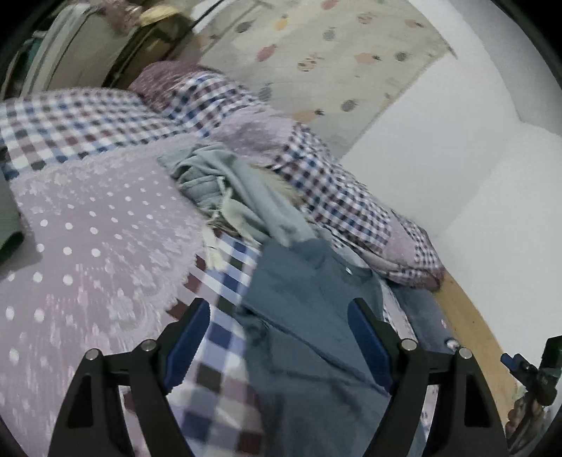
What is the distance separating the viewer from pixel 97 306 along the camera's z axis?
0.120 m

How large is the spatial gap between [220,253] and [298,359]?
0.608 ft

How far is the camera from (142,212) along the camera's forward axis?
24.9 centimetres

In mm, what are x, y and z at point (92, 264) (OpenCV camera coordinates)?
(-159, 18, 135)

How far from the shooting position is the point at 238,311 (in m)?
0.240

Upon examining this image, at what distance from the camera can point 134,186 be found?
0.266 meters

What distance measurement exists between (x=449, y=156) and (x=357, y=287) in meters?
1.441

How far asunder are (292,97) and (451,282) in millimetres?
1554

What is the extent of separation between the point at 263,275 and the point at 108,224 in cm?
22.3

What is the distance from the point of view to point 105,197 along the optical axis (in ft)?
0.672

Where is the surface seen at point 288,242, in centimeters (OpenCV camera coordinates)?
(2.4, -0.4, 44.0)

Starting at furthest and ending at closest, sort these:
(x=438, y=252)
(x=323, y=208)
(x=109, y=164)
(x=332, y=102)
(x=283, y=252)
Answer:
(x=438, y=252), (x=332, y=102), (x=323, y=208), (x=283, y=252), (x=109, y=164)

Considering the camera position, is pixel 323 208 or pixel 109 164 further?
pixel 323 208

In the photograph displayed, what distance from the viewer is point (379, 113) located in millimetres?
1039

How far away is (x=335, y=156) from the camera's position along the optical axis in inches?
47.05

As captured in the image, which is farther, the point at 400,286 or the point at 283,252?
the point at 400,286

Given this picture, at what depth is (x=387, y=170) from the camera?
122.0 centimetres
